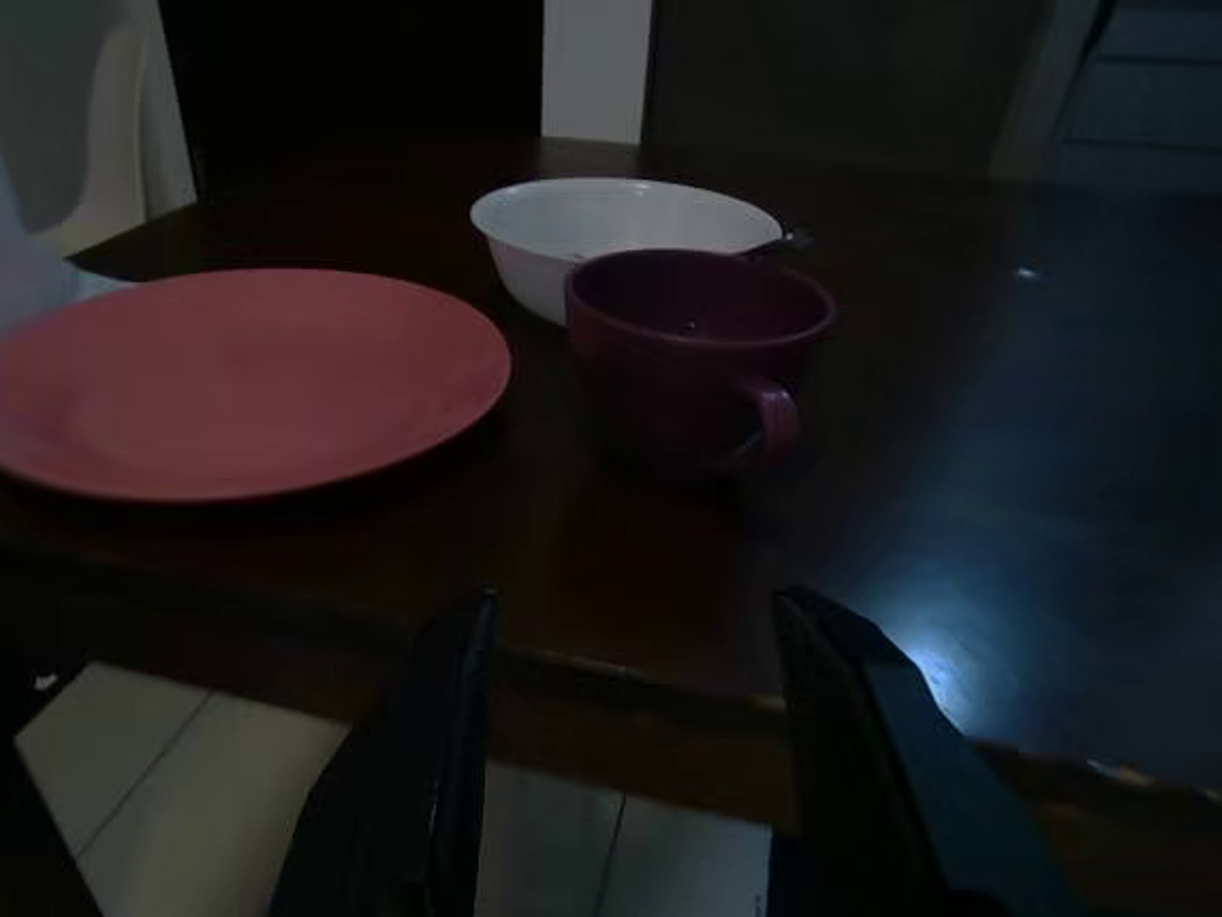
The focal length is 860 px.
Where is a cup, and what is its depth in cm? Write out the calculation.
Location: (691, 340)
Edge pixels: (580, 361), (804, 361)
Size in pixels = 804 − 580 = 224 px
Real size ≈ 7.8 cm
Depth = focal length × real size / size in pixels = 860 × 7.8 / 224 = 29.9 cm
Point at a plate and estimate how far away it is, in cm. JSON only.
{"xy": [229, 383], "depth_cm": 36.9}
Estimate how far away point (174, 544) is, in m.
0.281
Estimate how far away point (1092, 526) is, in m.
0.312
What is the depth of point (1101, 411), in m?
0.387
